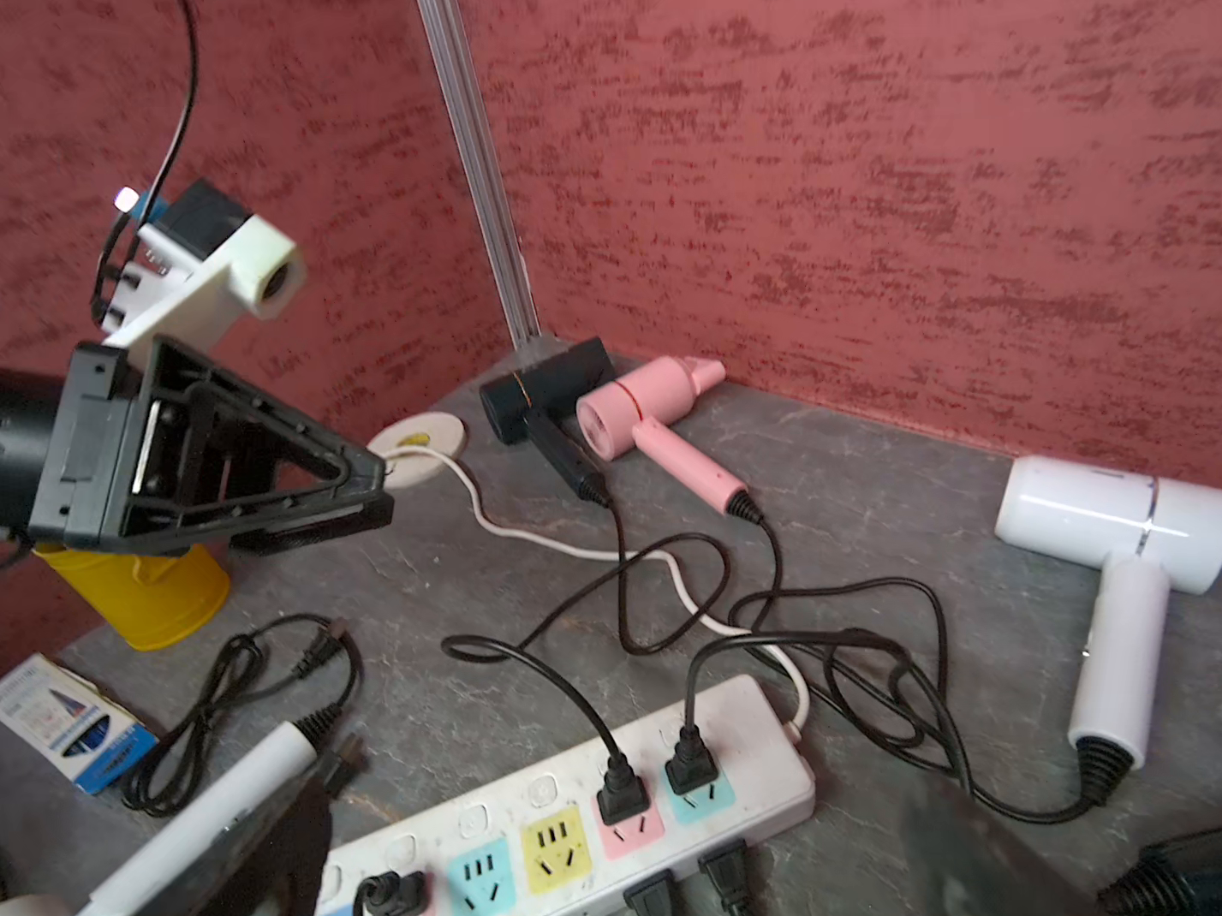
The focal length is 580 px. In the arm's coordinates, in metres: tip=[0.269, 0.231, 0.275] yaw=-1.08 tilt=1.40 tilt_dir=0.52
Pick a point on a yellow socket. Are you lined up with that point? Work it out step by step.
Yellow socket: at (560, 859)
Spot straight below the gripper: below the picture
Offset right in the picture ≈ -0.073 m
Offset up in the picture ≈ 0.090 m
Picture right, in the arm's axes = (cos(yaw), sin(yaw)) = (cos(-1.08), sin(-1.08)) = (0.471, -0.882)
Picture up, in the arm's axes = (-sin(yaw), cos(yaw)) = (0.882, 0.471)
Move = offset right · picture right + offset up · picture up = -0.073 · (0.471, -0.882) + 0.090 · (0.882, 0.471) = (0.045, 0.107) m
Target = tip + move = (0.269, 0.231) + (0.045, 0.107) = (0.314, 0.338) m
Length of the move = √(0.045² + 0.107²) = 0.116 m
Lined up (within 0.02 m)? 0.116 ≥ 0.02, so no
